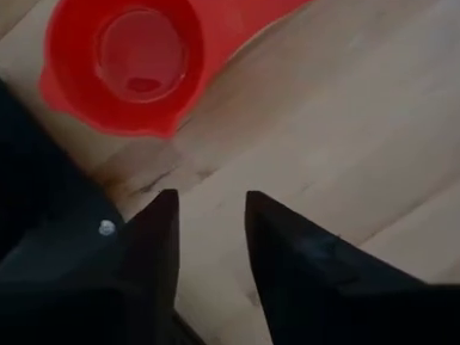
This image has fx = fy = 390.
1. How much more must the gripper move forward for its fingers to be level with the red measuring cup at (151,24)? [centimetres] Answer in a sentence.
For the fingertips to be even with the red measuring cup at (151,24), the arm must advance 12.0 cm.
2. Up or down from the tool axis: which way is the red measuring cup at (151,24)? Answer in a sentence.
In the gripper's own frame, pointing straight at the red measuring cup at (151,24) requires the gripper to move up.
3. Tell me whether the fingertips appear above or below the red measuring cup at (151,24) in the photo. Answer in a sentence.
The fingertips appear below the red measuring cup at (151,24) in the photo.
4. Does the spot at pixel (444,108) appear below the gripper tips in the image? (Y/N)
N.
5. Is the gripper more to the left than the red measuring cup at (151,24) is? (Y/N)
N
